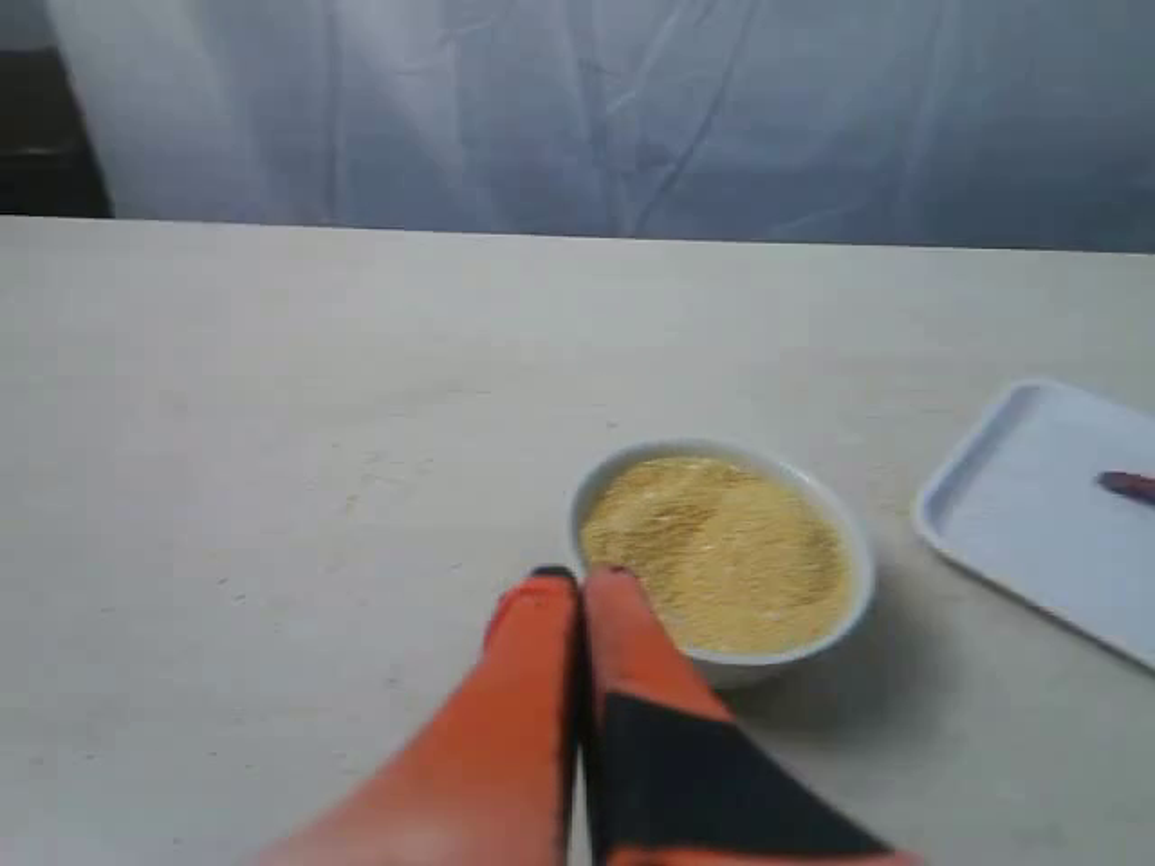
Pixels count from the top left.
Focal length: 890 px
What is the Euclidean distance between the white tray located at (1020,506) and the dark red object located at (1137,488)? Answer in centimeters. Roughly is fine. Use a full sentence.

The real-world distance between the white tray located at (1020,506) and the dark red object located at (1137,488) is approximately 6 centimeters.

